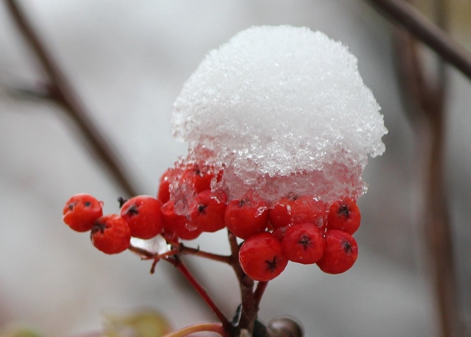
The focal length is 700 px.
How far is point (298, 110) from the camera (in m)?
0.13
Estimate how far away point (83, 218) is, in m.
0.14
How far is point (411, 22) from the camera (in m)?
0.17
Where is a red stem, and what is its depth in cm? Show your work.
Location: (200, 290)
Edge pixels: (173, 257), (231, 329)
Size in pixels = √((231 − 173)² + (329 − 257)²) = 92 px
True size ≈ 1.9 cm
Depth = focal length × true size / size in pixels = 700 × 1.9 / 92 = 14.5 cm
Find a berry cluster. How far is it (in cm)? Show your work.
Location: (216, 213)
Edge pixels: (66, 206), (355, 241)
Size in pixels = √((355 − 66)² + (241 − 206)²) = 291 px
True size ≈ 5.5 cm
Depth = focal length × true size / size in pixels = 700 × 5.5 / 291 = 13.2 cm
